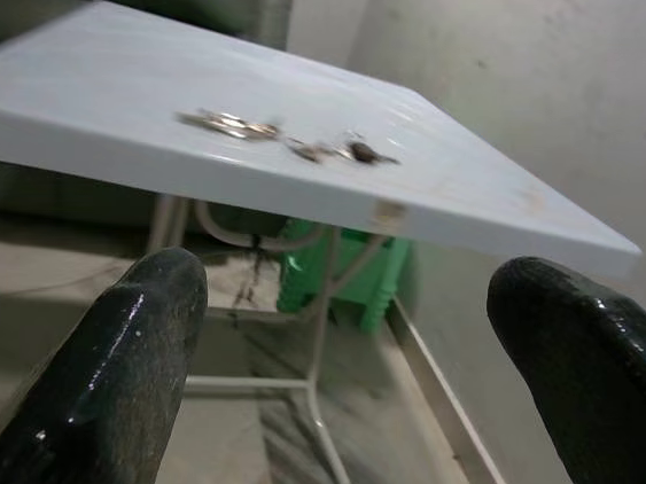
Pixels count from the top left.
please estimate depth for the point at (254, 149)
Round it. -> I'd estimate 0.44 m.
For my depth test, please say which of the point at (524, 305) and the point at (12, 115) is the farther object. -> I think the point at (12, 115).
What's the camera's distance to the point at (152, 135)? Round it. -> Estimated at 0.40 m.
What is the distance between the camera and the point at (590, 344)? Round it. -> 0.07 m from the camera.
